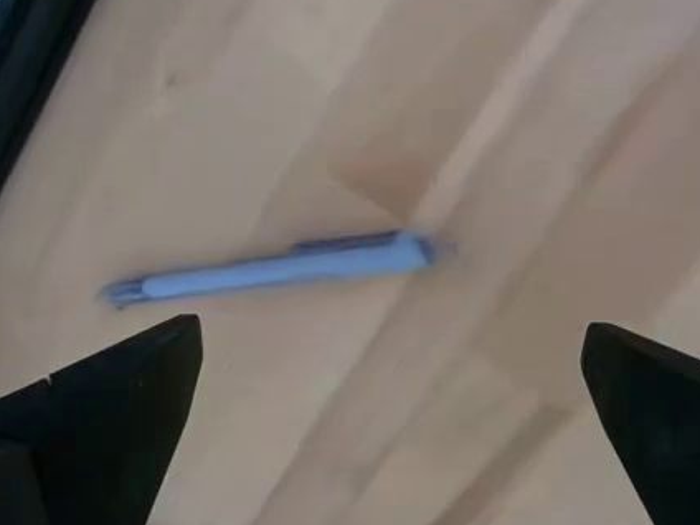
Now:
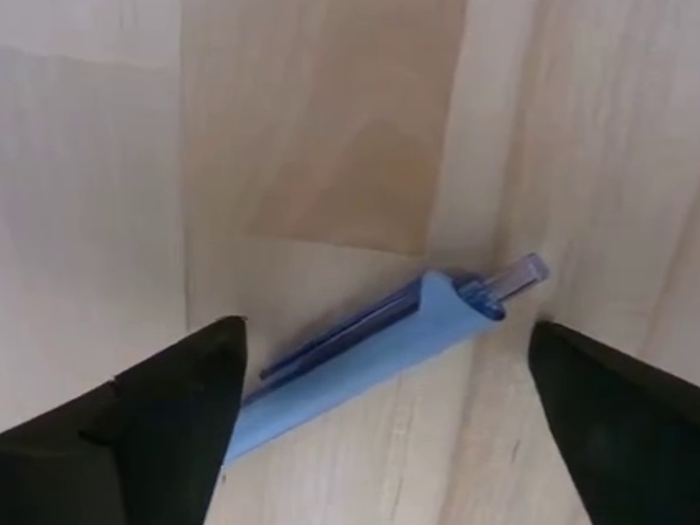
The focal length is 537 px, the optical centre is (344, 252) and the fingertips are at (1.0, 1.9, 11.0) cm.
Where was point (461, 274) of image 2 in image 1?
[420, 238]
